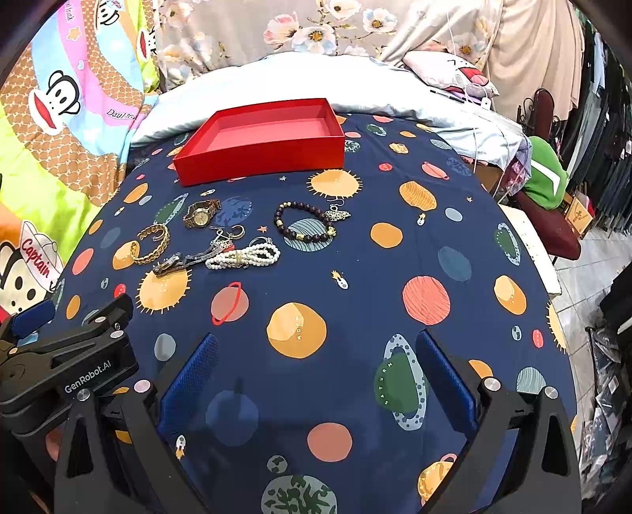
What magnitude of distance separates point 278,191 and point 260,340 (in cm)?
18.8

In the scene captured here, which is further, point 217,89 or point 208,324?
point 217,89

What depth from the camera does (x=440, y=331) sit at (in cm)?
18.2

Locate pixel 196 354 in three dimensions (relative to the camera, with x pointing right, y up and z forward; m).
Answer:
(-0.050, -0.037, 0.089)

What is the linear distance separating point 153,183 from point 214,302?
0.976ft

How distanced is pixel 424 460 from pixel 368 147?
1.375 ft

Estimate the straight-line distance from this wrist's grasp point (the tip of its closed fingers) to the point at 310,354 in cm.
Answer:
5.6

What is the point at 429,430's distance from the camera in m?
0.135

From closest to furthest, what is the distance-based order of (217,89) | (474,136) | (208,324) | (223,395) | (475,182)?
(223,395), (208,324), (475,182), (474,136), (217,89)

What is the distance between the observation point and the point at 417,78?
2.673 ft

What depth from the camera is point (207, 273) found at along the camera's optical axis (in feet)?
0.730

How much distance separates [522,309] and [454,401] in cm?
20.2

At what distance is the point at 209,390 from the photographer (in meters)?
0.157

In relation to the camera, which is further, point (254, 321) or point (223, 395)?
point (254, 321)

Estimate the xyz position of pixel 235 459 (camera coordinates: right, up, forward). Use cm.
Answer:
(-5.8, -13.6, 12.6)

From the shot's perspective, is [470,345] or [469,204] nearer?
[470,345]

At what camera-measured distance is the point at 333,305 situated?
0.659 feet

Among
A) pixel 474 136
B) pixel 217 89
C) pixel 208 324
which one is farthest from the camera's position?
pixel 217 89

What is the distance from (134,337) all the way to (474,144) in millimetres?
769

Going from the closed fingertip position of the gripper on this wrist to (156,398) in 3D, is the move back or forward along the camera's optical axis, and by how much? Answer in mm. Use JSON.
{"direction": "back", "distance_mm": 68}

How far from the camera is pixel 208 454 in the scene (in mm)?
126

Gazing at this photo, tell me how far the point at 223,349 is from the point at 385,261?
165 millimetres

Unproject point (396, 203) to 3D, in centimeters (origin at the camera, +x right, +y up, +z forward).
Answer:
(9.5, 7.6, 27.9)

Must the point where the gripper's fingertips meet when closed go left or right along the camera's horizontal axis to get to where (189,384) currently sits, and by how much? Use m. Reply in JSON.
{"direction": "left", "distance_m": 0.051}

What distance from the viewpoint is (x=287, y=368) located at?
170 mm

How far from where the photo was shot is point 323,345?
0.180 metres

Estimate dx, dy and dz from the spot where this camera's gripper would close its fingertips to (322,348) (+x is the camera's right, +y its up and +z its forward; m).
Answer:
(0.003, -0.025, 0.050)
